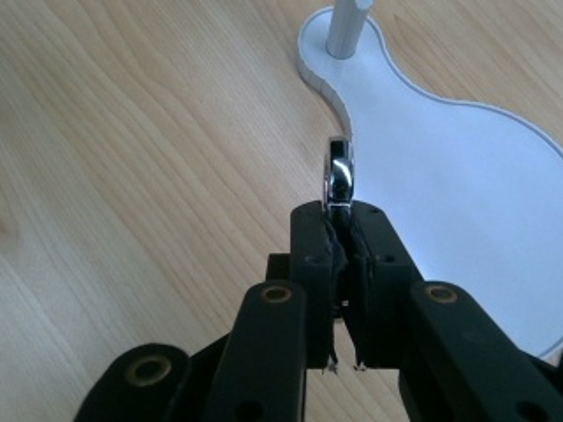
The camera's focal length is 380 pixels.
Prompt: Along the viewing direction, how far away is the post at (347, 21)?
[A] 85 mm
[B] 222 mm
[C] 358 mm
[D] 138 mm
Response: [B] 222 mm

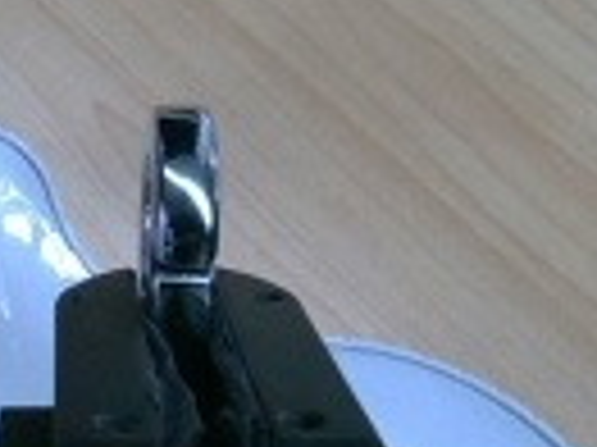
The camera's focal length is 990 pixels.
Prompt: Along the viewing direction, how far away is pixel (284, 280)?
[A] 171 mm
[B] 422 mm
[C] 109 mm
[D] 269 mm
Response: [D] 269 mm

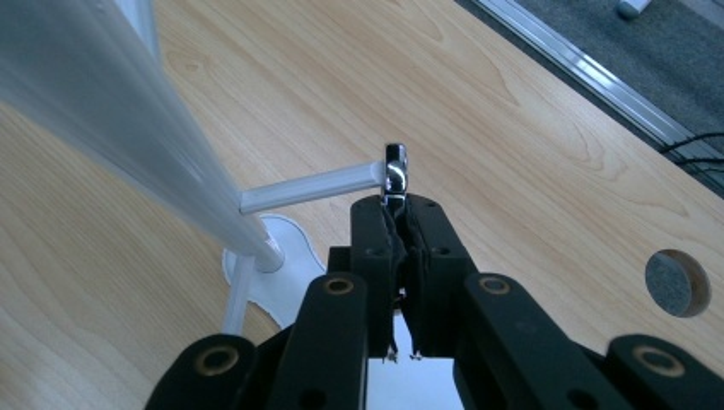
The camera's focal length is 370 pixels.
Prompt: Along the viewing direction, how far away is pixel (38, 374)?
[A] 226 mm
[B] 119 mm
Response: [A] 226 mm

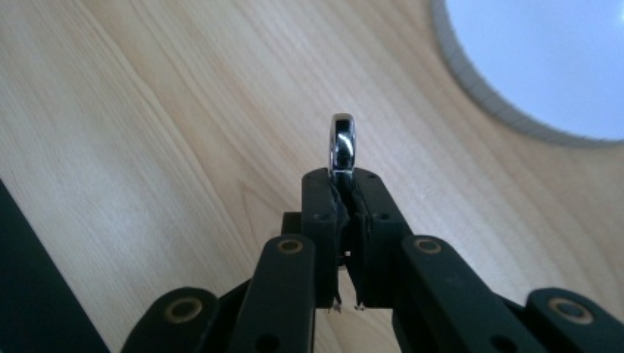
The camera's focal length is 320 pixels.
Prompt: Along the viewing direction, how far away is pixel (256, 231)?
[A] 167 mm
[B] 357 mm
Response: [A] 167 mm

